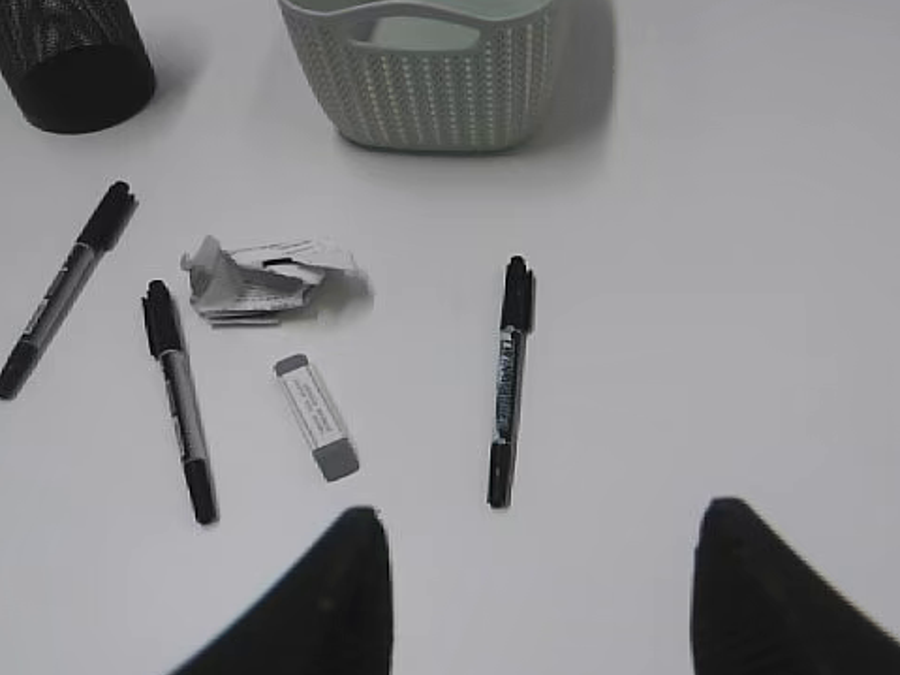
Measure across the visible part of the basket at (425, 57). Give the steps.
Actual span ≈ 13.2 cm
Opposite edges: (299, 58), (558, 58)
Span in the image = 558 - 299 = 259 px
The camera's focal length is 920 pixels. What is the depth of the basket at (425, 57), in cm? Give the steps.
Distance = focal length · actual span / span in the image = 920 · 13.2 / 259 = 46.9 cm
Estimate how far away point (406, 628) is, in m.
0.347
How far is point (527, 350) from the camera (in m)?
0.430
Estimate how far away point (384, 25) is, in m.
0.479
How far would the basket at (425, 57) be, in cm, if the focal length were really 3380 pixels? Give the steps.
Distance = focal length · actual span / span in the image = 3380 · 13.2 / 259 = 172.3 cm
